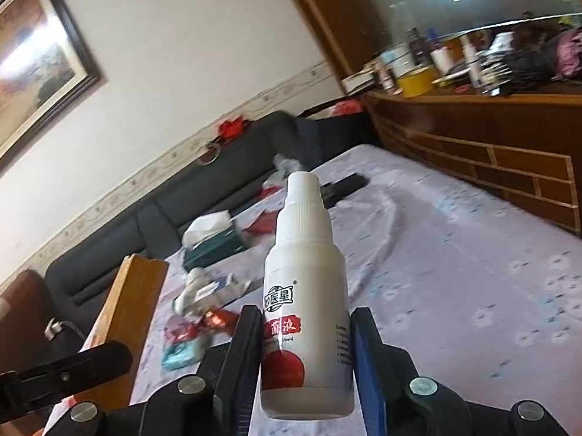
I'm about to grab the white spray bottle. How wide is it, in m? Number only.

0.028

